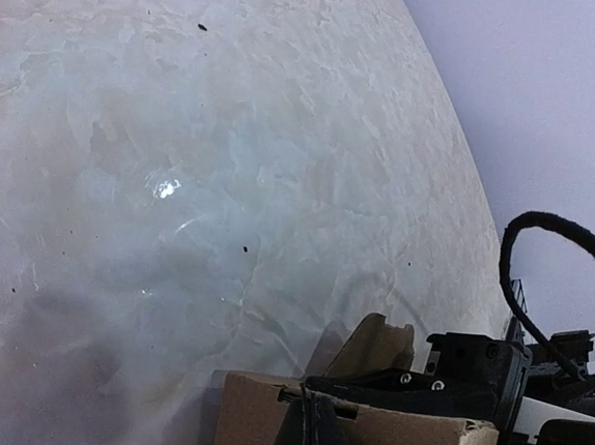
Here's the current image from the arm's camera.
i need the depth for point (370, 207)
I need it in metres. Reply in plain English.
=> Looking through the camera, point (370, 207) is about 0.265 m away.
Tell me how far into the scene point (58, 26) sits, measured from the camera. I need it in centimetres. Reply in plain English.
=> The camera sees point (58, 26) at a depth of 12.4 cm.
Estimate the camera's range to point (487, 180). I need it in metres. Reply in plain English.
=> The distance from the camera to point (487, 180) is 0.588 m.
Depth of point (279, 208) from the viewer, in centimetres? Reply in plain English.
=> The depth of point (279, 208) is 19.8 cm.
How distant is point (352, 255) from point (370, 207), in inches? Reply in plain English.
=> The distance separating point (370, 207) and point (352, 255) is roughly 1.8 in.
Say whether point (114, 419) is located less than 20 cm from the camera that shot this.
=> Yes.
